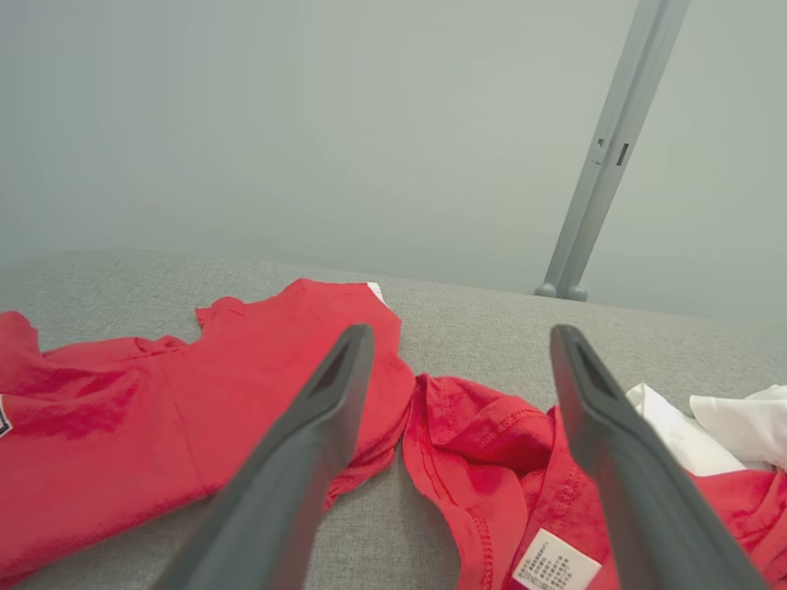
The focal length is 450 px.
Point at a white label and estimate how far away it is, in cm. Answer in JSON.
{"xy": [555, 572], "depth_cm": 20.0}
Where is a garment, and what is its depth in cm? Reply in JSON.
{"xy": [35, 450], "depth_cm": 20.6}
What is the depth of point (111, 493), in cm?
18.6
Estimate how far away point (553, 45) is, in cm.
61.8
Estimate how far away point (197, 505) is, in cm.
21.9
